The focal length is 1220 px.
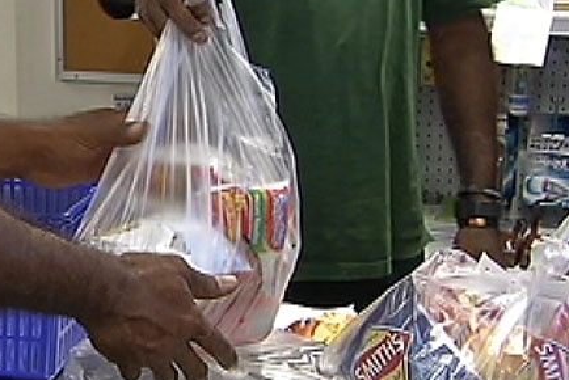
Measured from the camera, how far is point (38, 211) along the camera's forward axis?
1505 mm

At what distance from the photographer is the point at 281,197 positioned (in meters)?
1.34

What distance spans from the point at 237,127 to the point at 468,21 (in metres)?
0.95

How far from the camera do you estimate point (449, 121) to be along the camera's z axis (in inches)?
90.1

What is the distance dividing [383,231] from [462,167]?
0.25m

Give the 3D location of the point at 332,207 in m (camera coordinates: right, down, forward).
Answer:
(0.08, 0.03, 2.04)

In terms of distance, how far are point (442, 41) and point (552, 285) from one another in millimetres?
1066

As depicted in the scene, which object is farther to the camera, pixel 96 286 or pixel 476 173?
pixel 476 173

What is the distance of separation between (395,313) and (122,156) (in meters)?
0.35

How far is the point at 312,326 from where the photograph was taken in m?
1.49

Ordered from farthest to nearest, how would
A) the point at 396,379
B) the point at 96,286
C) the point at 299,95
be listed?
the point at 299,95, the point at 396,379, the point at 96,286

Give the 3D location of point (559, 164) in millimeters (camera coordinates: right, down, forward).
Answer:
(639, -60, 2896)

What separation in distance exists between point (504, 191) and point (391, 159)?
90 centimetres

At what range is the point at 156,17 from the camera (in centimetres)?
136

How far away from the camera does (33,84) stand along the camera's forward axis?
334 cm

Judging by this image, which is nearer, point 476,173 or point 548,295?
point 548,295

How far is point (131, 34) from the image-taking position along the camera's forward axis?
10.7 ft

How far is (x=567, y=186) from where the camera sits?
2894mm

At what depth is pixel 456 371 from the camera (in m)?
1.21

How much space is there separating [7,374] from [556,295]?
24.7 inches

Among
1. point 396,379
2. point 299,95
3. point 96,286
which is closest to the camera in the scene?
point 96,286

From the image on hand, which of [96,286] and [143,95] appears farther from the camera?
[143,95]

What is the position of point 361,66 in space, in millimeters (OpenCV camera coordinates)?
(127, -206, 2027)
